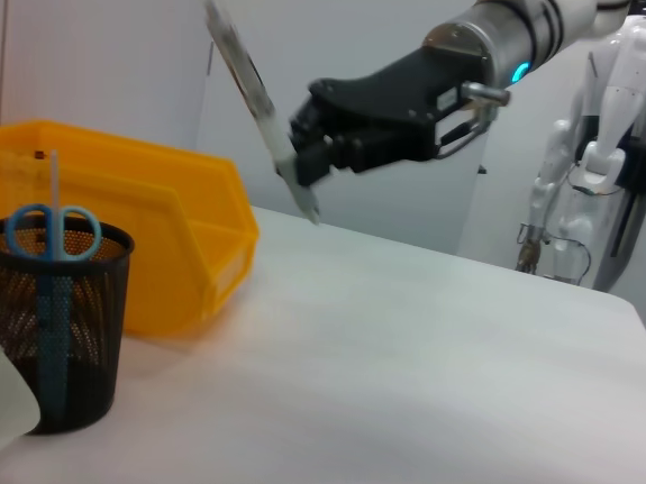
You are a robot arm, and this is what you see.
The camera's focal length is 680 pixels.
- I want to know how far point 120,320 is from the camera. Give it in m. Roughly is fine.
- Close to 0.40 m.
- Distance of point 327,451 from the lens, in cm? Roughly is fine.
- It's roughly 42 cm from the lens.
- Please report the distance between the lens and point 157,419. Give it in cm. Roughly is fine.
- Maybe 41 cm.
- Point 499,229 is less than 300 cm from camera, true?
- Yes
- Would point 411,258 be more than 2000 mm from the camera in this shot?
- No
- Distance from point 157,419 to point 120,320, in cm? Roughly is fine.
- Roughly 7 cm.
